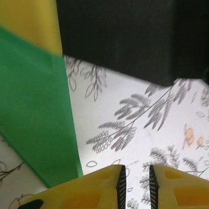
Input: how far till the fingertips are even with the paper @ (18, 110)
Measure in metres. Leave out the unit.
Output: 0.008
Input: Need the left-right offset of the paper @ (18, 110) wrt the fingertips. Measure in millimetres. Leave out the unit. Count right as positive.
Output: -49
